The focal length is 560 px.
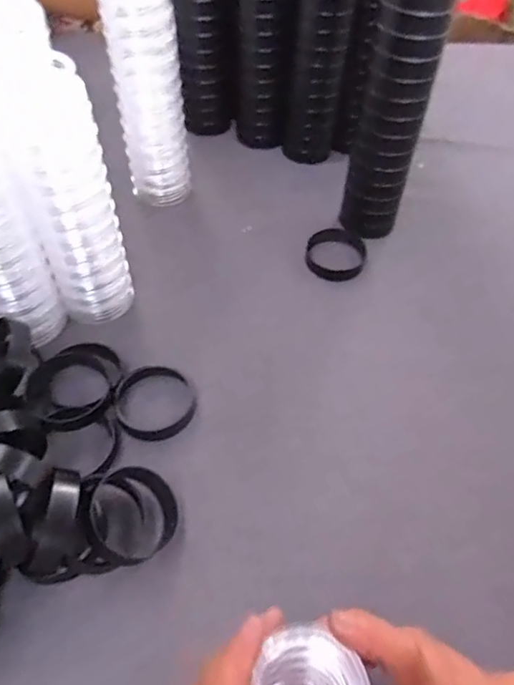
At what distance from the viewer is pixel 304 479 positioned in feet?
1.524

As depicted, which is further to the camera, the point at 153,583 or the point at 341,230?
the point at 341,230

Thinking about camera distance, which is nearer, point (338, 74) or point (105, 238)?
point (105, 238)

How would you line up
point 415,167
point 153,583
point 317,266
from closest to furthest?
point 153,583 < point 317,266 < point 415,167

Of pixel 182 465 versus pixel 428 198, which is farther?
pixel 428 198

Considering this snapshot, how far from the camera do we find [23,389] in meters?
0.479

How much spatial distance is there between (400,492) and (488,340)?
18.5cm

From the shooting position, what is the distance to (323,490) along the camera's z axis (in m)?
0.462

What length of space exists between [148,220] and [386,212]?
283mm

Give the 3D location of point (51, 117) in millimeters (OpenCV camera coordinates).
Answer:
(-156, -171, 426)

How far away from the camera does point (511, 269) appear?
60.7cm

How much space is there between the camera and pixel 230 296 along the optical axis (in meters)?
0.588

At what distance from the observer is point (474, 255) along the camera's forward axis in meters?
0.616

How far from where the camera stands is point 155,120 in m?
0.618

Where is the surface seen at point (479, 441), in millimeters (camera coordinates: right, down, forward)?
(199, 88, 495)

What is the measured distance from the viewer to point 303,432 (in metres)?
0.487

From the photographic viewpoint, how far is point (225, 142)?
30.37 inches

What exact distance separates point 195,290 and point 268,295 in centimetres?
7.7

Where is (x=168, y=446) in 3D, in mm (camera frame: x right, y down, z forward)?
(-75, 88, 482)

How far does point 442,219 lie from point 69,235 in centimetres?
42.3

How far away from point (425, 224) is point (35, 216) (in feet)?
1.398

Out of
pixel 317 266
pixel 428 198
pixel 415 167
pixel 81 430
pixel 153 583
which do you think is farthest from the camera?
pixel 415 167

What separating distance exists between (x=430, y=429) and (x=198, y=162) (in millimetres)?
467
